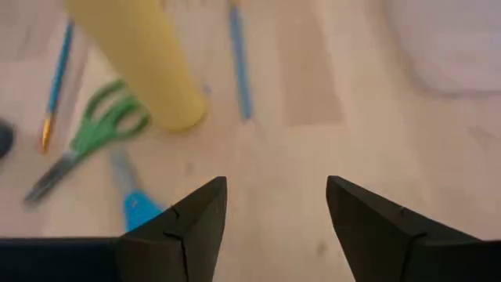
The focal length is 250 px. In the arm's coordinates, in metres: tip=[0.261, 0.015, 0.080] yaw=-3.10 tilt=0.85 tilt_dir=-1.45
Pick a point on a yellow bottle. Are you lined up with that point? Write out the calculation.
Yellow bottle: pixel (141, 70)
Where the gripper would land if lowered vertically: (276, 220)
Error right in the picture ≈ -0.077 m
Error up in the picture ≈ 0.072 m
Picture right, in the arm's axes = (cos(yaw), sin(yaw)) = (cos(-3.10), sin(-3.10)) = (-0.999, -0.042)
Picture up, in the arm's axes = (-sin(yaw), cos(yaw)) = (0.042, -0.999)
Move = error right × picture right + error up × picture up = -0.077 × (-0.999, -0.042) + 0.072 × (0.042, -0.999) = (0.080, -0.069) m
Target = tip + move = (0.261, 0.015) + (0.080, -0.069) = (0.341, -0.054) m
Length of the move = √(0.080² + (-0.069)²) = 0.106 m
Lined up (within 0.02 m)? 0.106 ≥ 0.02, so no
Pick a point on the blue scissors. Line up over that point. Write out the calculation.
Blue scissors: pixel (138, 207)
Where the gripper would land if lowered vertically: (276, 220)
Error right in the picture ≈ -0.102 m
Error up in the picture ≈ 0.008 m
Picture right, in the arm's axes = (cos(yaw), sin(yaw)) = (cos(-3.10), sin(-3.10)) = (-0.999, -0.042)
Picture up, in the arm's axes = (-sin(yaw), cos(yaw)) = (0.042, -0.999)
Move = error right × picture right + error up × picture up = -0.102 × (-0.999, -0.042) + 0.008 × (0.042, -0.999) = (0.102, -0.004) m
Target = tip + move = (0.261, 0.015) + (0.102, -0.004) = (0.363, 0.011) m
Length of the move = √(0.102² + (-0.004)²) = 0.102 m
Lined up to begin with (within 0.02 m)? 0.102 ≥ 0.02, so no
